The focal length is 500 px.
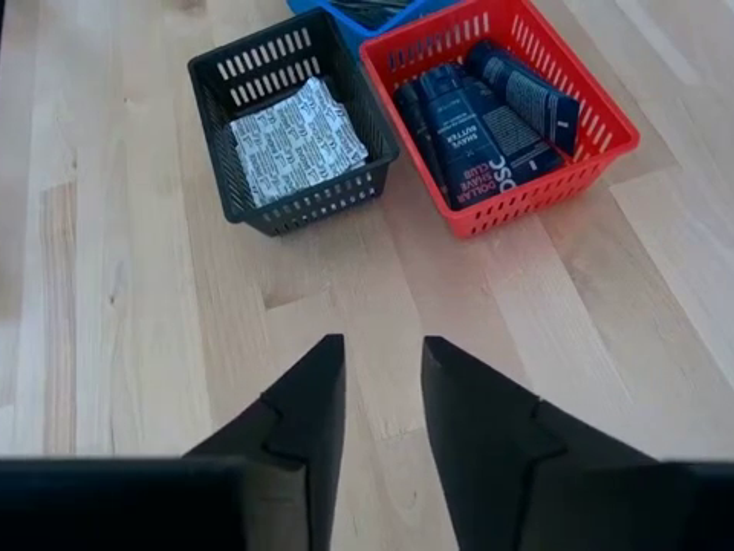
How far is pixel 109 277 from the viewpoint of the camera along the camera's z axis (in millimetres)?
358

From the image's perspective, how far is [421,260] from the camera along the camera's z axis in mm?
322

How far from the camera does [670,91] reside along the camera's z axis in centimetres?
34.5

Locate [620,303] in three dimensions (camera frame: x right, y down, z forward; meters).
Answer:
(0.145, 0.016, 0.291)

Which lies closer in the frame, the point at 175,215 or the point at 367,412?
the point at 367,412

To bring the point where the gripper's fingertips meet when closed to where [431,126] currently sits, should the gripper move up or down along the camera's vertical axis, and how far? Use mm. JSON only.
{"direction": "up", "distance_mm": 113}

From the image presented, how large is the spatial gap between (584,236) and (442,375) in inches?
10.05

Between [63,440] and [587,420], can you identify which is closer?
[587,420]

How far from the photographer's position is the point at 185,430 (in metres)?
0.30

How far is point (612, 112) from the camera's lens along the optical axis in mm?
279

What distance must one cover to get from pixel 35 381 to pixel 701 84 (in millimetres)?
499

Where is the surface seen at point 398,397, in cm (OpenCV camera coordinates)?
(1.8, 7.0, 28.9)

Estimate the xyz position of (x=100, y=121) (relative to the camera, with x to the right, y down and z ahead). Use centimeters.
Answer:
(-23.9, -13.8, 42.9)

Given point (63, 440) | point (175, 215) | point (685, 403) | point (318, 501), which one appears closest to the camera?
point (318, 501)

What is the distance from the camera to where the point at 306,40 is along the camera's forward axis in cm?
36.9

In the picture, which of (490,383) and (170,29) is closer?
(490,383)

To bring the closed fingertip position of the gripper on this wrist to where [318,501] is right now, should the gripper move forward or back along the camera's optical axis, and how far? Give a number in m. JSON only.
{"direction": "back", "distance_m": 0.042}

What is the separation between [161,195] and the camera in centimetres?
38.2

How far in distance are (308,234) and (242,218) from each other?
0.06 m

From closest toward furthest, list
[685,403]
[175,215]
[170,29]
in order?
[685,403]
[175,215]
[170,29]

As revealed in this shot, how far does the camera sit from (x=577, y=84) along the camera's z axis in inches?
11.76

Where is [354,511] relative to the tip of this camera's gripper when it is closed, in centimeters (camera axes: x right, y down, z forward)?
(-1.2, 11.0, 15.8)

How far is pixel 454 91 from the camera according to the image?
0.31 m

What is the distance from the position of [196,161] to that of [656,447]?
0.36m

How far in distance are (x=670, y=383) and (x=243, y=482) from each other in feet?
0.96

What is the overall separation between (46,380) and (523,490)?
1.196 ft

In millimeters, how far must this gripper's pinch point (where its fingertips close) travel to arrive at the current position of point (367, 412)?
189
